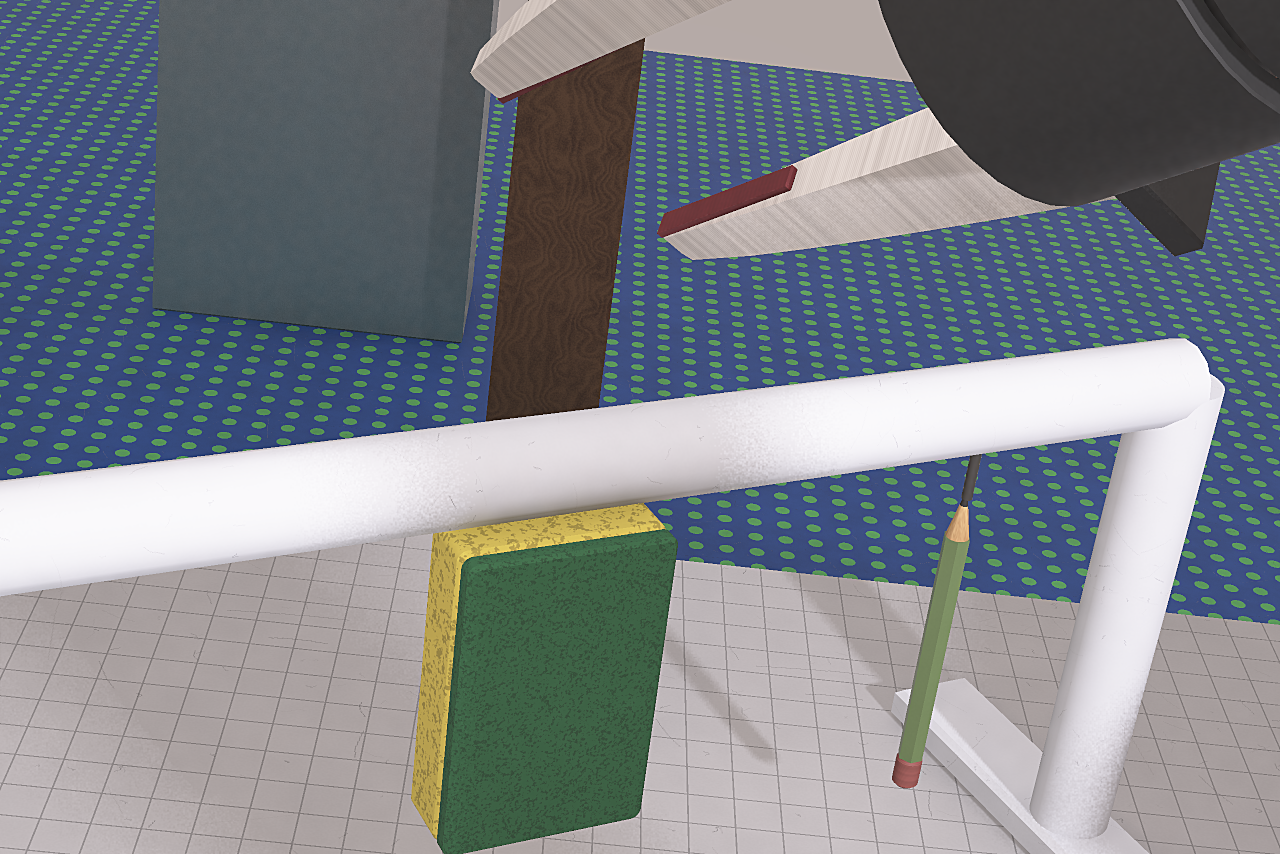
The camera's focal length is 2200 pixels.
The distance between the camera and the sponge at column 540, row 675 comes out to 54.7 cm.
The distance between the camera and the pencil at column 932, row 649 comes out to 64.1 cm.
The distance between the camera and the spot at pixel column 790, row 354 comes out to 326.8 cm.
The distance between the camera and the spot at pixel column 916, row 775 comes out to 66.2 cm.
The distance between the camera and the spot at pixel column 195, row 775 comes out to 69.4 cm.
The distance between the camera and the spot at pixel column 546, row 1 comes out to 34.4 cm.
Along the viewing axis, the spot at pixel column 219, row 121 lies beyond the spot at pixel column 218, row 548 by 251.0 cm.
The spot at pixel column 1028, row 803 sits 71.4 cm from the camera.
